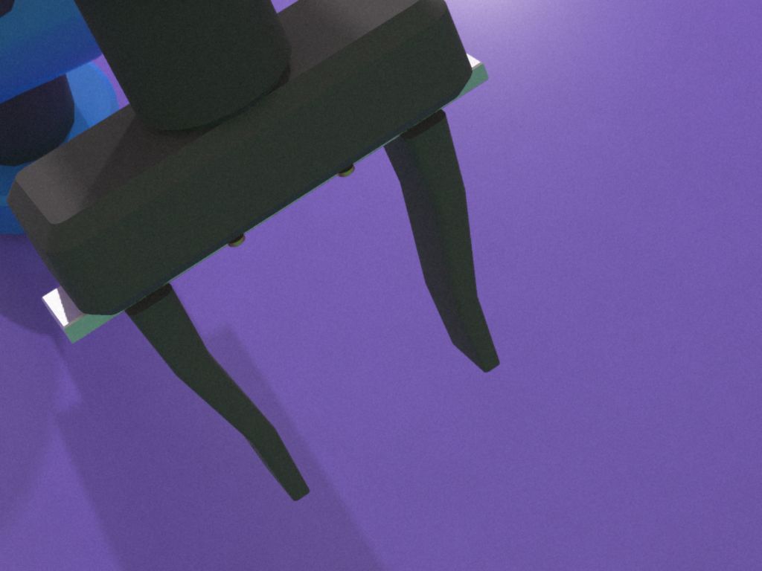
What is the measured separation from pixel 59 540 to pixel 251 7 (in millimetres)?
529

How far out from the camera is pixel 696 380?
37.21 inches

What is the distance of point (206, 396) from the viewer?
488 millimetres

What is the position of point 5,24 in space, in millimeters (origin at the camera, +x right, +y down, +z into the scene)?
(-188, -131, 910)

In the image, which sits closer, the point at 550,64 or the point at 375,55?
the point at 375,55

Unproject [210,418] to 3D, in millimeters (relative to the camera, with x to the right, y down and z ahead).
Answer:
(-89, 70, 947)

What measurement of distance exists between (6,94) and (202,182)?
0.517 m

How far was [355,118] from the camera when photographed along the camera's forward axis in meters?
0.460

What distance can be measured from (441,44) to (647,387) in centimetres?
51.0

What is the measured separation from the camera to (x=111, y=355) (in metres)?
0.971

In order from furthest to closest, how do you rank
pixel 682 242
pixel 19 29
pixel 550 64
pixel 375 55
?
pixel 550 64
pixel 682 242
pixel 19 29
pixel 375 55

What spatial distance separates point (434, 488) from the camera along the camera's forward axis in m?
0.918

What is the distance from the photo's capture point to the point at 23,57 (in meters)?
0.922

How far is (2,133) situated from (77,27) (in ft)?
0.274

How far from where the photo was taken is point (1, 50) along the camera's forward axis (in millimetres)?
913

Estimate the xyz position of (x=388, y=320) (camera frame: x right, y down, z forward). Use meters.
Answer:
(0.004, 0.019, 0.974)

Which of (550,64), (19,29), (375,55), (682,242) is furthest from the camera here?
(550,64)

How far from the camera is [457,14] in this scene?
1.089m

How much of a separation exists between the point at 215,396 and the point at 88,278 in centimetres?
6.1

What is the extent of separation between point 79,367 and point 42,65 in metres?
0.162

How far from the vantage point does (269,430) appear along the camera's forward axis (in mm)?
503

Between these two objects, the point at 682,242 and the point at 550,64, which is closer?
the point at 682,242
